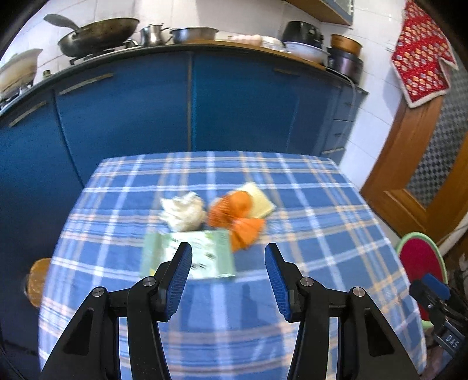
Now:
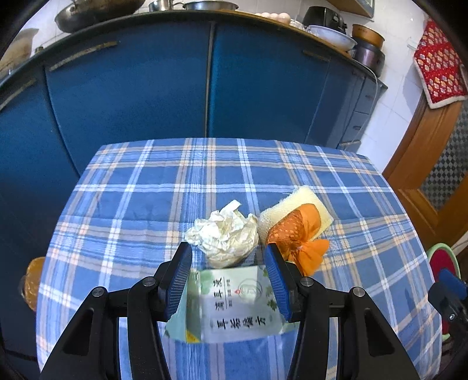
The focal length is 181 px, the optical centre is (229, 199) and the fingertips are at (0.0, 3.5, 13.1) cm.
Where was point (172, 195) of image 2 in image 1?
[155, 193]
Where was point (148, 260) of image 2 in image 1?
[135, 233]
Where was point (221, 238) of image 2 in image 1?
[176, 209]
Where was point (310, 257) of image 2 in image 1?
[245, 230]
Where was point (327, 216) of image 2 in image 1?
[268, 203]
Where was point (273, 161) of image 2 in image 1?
[233, 167]
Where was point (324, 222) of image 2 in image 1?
[263, 206]
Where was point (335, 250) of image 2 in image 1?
[276, 230]
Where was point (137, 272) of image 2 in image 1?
[127, 241]
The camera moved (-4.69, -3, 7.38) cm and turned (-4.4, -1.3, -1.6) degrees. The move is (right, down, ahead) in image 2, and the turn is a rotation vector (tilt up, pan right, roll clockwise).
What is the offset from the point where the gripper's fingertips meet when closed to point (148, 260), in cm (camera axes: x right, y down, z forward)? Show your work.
Match in image 1: (135, 233)
Lens distortion: significant, but it mostly cancels in the depth
Without the rotation = (135, 233) rotated by (4.4, 1.3, 1.6) degrees = (140, 216)
Disparity in y = 216 - 260 = -44 px
Pixels from centre = 216 - 199 = 17 px
Depth = (focal length * move down - pixels from centre * move ahead) / disparity = (181 * (-3) - 17 * 7.38) / (-44) = (-543 - 125.46) / (-44) = -668.46 / (-44) = 15.2 cm
Right of the camera: about -7.7 cm
Down from the camera: about 5.7 cm
From the fingertips = (right, down, depth) - fingertips = (-7.7, 5.7, 15.2) - (0.0, 3.5, 13.1) = (-7.7, 2.2, 2.1) cm
Between the fingers? no
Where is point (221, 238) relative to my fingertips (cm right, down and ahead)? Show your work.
Match in image 1: (176, 209)
Lens distortion: small
Without the rotation = (176, 209) rotated by (4.4, 1.3, 1.6) degrees = (180, 194)
Disparity in y = 194 - 238 = -44 px
Pixels from centre = 194 - 199 = -5 px
Depth = (focal length * move down - pixels from centre * move ahead) / disparity = (181 * (-3) - (-5) * 7.38) / (-44) = (-543 - (-36.9)) / (-44) = -506.1 / (-44) = 11.5 cm
Right of the camera = (x - centre x) * depth / focal length = (221 - 229) * 11.5 / 181 = -0.5 cm
Down from the camera = (y - centre y) * depth / focal length = (238 - 199) * 11.5 / 181 = 2.5 cm
From the fingertips = (right, down, depth) - fingertips = (-0.5, 2.5, 11.5) - (0.0, 3.5, 13.1) = (-0.5, -1.0, -1.6) cm
Between the fingers? maybe
